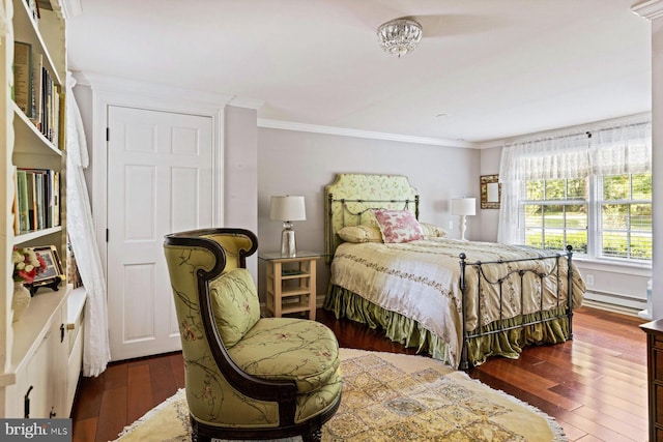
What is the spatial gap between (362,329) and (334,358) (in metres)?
2.21

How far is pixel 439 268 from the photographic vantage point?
3.06 meters

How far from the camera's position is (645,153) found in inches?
166

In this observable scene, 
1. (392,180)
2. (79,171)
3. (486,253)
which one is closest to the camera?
(79,171)

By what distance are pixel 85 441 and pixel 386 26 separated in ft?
9.17

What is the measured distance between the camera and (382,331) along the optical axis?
3.82 metres

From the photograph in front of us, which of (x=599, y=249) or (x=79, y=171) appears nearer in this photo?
(x=79, y=171)

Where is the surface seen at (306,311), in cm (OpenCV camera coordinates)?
(-28, 98, 411)

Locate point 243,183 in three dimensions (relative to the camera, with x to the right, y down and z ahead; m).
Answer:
(-0.83, -0.35, 3.59)

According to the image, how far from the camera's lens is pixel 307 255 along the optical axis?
4.11 metres

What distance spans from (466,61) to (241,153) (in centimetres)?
207

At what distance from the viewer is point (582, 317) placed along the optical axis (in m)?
4.21

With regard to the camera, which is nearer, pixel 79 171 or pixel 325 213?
pixel 79 171

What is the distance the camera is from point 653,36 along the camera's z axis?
1841 mm

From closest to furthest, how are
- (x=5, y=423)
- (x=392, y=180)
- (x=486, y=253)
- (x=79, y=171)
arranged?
1. (x=5, y=423)
2. (x=79, y=171)
3. (x=486, y=253)
4. (x=392, y=180)

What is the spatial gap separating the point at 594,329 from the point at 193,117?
4.37 m

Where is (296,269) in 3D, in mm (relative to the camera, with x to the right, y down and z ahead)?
(-397, 557, 4336)

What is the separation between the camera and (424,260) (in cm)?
330

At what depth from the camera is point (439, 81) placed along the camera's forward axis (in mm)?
3092

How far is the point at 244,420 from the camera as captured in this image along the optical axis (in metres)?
1.57

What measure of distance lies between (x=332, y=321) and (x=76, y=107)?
3086 mm

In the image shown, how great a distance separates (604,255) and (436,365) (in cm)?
326

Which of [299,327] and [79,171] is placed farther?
[79,171]
